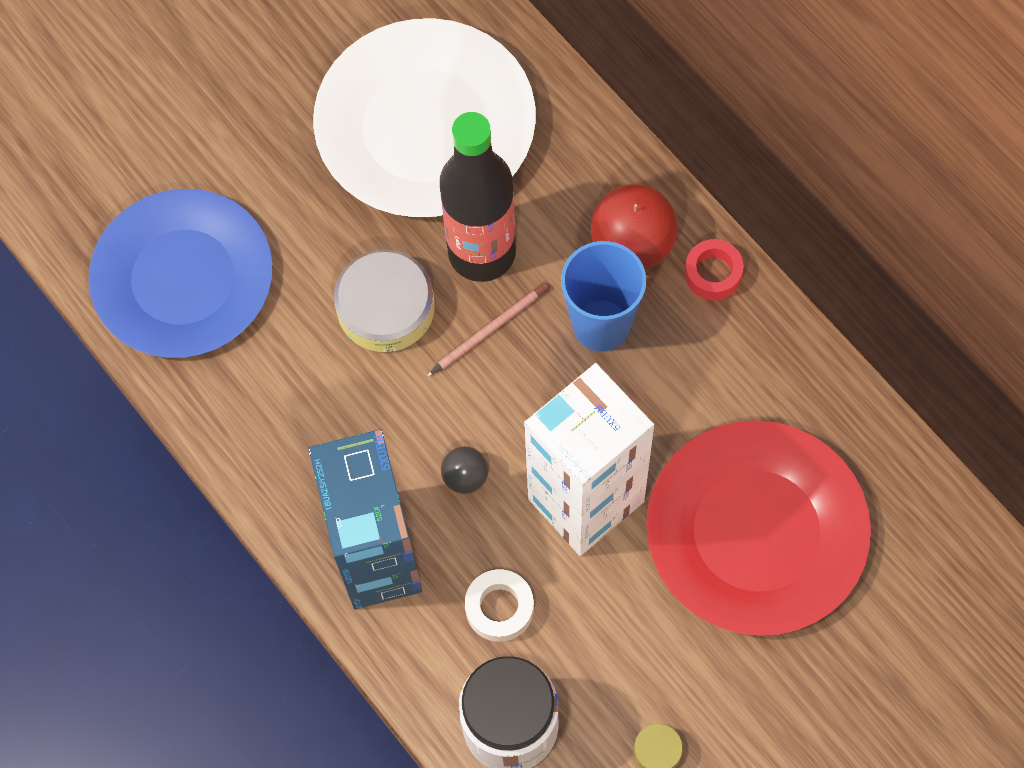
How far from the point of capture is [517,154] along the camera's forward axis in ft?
6.01

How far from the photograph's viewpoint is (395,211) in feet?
5.95

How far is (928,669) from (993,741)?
0.08 m

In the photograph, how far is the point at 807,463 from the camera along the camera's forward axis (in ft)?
5.70

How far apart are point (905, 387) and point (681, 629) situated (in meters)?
0.58

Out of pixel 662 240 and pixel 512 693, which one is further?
pixel 662 240

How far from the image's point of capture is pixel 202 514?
2.45 meters

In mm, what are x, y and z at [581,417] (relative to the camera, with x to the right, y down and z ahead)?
(52, 25, 1555)

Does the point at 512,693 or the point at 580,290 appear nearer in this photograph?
the point at 512,693

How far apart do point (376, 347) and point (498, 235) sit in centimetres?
14.7

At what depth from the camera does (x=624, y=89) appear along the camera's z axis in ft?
7.56

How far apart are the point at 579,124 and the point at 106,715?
951 mm

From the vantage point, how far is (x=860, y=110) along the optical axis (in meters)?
1.84

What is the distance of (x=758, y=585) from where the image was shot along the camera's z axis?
1709mm

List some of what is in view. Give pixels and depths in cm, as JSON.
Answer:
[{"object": "pen", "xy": [490, 328], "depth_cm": 178.9}, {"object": "cup", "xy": [603, 292], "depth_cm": 178.7}]

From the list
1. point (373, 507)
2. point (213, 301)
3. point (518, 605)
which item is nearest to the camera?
point (373, 507)

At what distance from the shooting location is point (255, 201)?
1.84m

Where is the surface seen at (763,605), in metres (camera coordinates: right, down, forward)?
(0.206, 0.181, 1.697)
